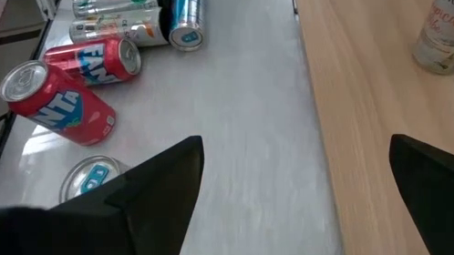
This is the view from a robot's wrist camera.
Question: Which is further off, the red can at (45, 96) or the silver can at (99, 168)?
Answer: The red can

